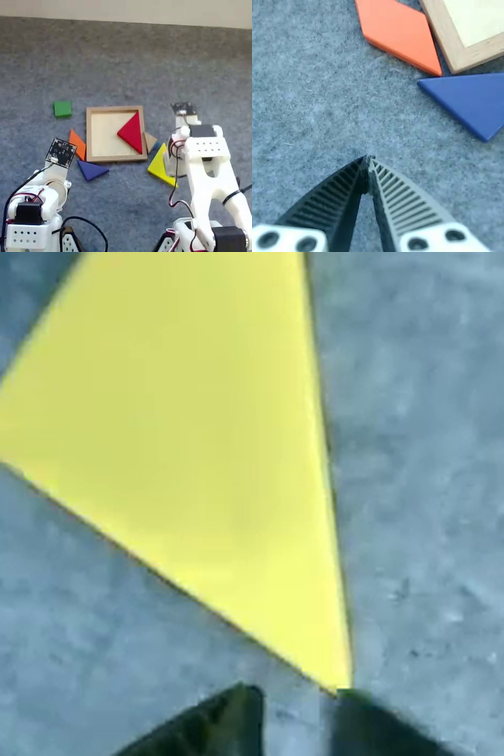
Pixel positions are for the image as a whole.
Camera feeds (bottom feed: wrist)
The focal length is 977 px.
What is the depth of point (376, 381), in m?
0.142
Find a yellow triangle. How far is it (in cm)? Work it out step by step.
Position in the image: (196, 426)
Opposite edges: (1, 383), (311, 347)
Size in the image = √((311 - 1)² + (383 - 347)²) = 312 px
Physical size ≈ 4.4 cm
Distance from the camera = focal length · physical size / size in the image = 977 · 4.4 / 312 = 13.8 cm
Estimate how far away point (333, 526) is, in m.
0.149
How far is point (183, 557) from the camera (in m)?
0.148
